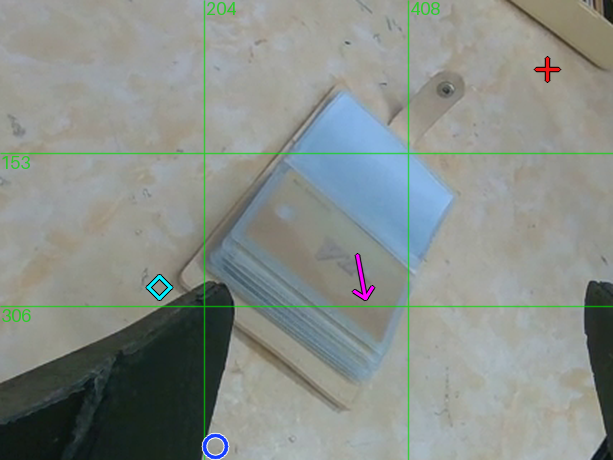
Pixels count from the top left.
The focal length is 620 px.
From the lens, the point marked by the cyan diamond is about 284 millimeters away.
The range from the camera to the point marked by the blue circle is 273 millimeters.
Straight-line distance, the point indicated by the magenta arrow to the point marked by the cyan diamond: 96 millimeters.
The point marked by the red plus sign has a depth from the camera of 491 millimeters.
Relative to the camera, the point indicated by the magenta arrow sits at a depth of 309 millimeters.
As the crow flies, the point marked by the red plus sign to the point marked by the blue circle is 395 millimeters.
